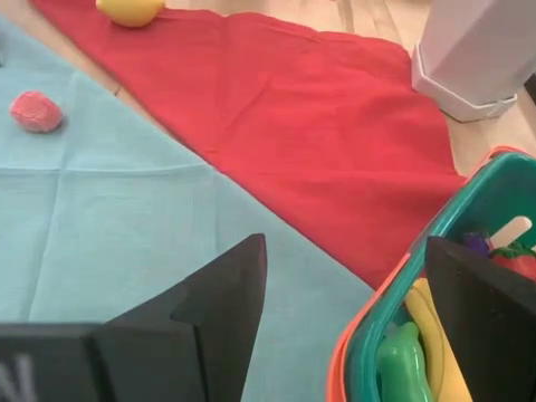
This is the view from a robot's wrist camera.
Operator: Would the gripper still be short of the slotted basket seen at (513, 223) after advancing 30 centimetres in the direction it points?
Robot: no
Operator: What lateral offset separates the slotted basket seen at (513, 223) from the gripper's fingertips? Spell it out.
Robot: fifteen centimetres to the right
